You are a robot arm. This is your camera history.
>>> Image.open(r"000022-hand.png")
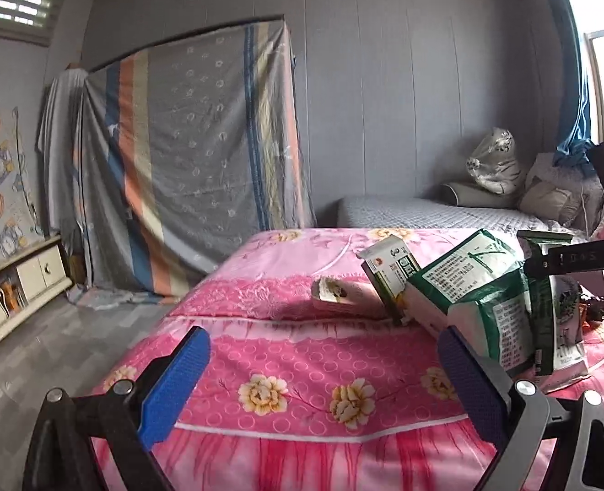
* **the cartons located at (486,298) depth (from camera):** 20cm.
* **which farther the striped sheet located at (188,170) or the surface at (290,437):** The striped sheet located at (188,170).
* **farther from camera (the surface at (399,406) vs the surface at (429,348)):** The surface at (429,348).
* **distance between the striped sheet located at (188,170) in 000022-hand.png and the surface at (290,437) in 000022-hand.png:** 156cm.
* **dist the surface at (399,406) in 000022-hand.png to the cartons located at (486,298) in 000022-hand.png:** 12cm.
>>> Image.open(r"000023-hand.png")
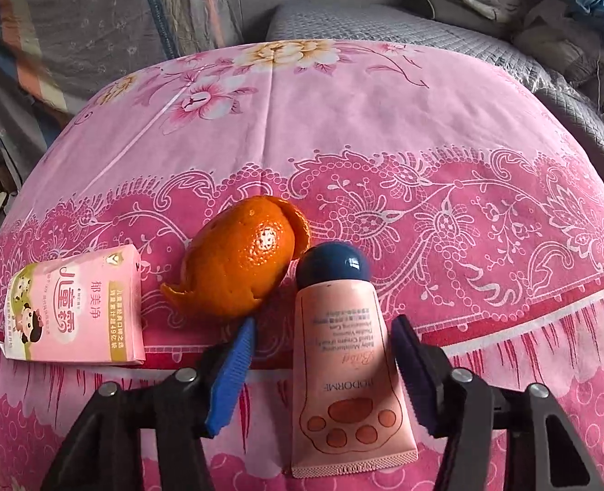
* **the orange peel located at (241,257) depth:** 11cm.
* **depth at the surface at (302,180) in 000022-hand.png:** 162cm.
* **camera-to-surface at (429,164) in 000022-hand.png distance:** 191cm.
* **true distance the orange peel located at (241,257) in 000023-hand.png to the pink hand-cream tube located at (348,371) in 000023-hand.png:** 6cm.
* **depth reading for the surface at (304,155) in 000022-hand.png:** 195cm.
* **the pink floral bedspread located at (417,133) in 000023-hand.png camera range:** 19cm.
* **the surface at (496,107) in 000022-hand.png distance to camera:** 171cm.
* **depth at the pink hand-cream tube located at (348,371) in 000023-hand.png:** 10cm.
